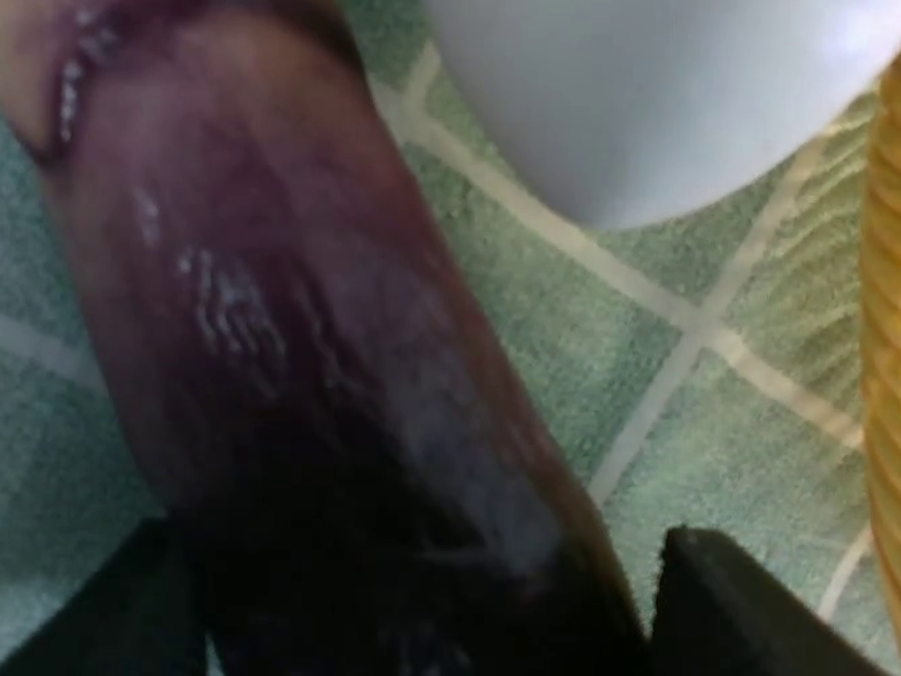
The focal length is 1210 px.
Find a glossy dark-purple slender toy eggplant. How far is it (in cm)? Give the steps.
Position in the image: (418, 613)
Edges: (107, 385), (446, 246)
Span in pixels = sqrt((446 - 107)^2 + (385 - 246)^2) = 366 px
Physical span ≈ 3.1 cm
Distance = focal length * physical span / span in pixels = 1210 * 3.1 / 366 = 10.2 cm
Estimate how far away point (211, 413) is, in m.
0.099
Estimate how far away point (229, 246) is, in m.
0.096
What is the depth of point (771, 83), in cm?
9.5
